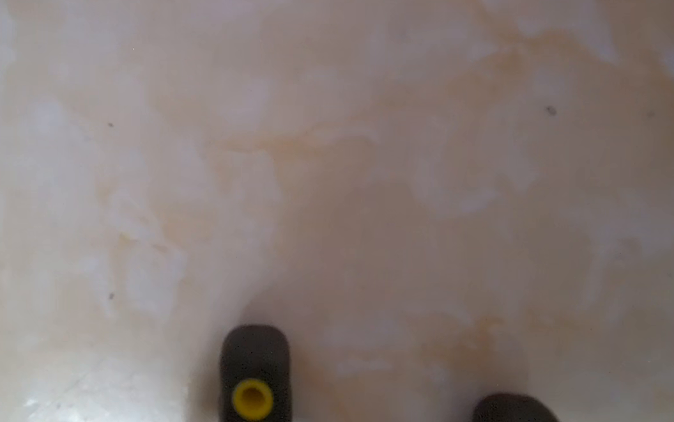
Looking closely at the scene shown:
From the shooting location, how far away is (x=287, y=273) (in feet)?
0.321

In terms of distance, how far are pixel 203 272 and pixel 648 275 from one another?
0.317 ft

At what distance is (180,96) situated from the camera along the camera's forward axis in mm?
91

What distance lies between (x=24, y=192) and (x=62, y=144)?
14mm

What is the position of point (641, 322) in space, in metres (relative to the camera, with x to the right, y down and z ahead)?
(0.064, 0.023, 0.109)

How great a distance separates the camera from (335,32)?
0.095 meters

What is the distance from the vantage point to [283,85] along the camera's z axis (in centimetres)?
9.4

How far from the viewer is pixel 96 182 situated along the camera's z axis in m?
0.090

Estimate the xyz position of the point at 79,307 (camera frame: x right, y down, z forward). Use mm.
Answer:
(-61, 21, 91)

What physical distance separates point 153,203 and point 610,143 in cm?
9.8

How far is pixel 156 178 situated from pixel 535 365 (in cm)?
9.4

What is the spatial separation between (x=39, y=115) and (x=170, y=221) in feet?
0.123

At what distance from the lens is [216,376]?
9.7cm

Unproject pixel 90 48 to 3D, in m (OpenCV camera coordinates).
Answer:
(-0.054, -0.034, 0.087)

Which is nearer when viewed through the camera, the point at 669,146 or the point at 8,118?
the point at 8,118

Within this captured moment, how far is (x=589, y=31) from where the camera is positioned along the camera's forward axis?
102 millimetres

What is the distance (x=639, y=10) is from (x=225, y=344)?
106 mm

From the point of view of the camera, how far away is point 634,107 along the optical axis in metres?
0.104

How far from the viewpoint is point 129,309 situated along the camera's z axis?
9.3 cm
